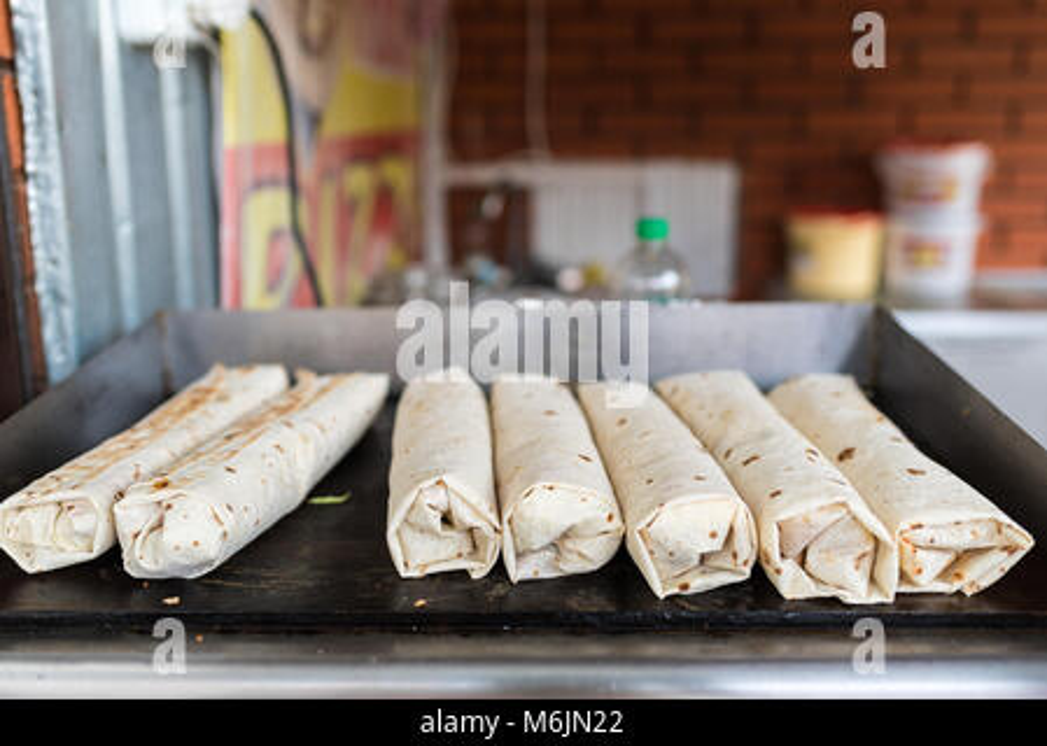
Could you tell me whether the yellow plastic container at (833,255) would fit into a gap 0.094 meters wide?
nope
Let me know the length of the white radiator at (616,206). Give it in m. A rough figure will do. Just the number.
0.6
Hey, how wide's the plastic water bottle at (651,266) in m? A rough figure will do. Just the number.
0.1
Guess how far the white plastic bucket at (933,176) is from the lens. Give it in m. A rough figure will do. Just the number.
3.1
So how far away from us is the white radiator at (616,206) in this picture in m? A rough figure will do. Just the number.
3.5
How long is the white plastic bucket at (933,176) in m? A rough figure will do. Just the number.
0.2
Estimate how far from the lens the plastic water bottle at (651,266) is. Give it in m. A rough figure will do. Just the number.
2.3
How far away from the viewer does the yellow plastic container at (833,255) sit in m? A rough figure will do. Just the number.
3.2
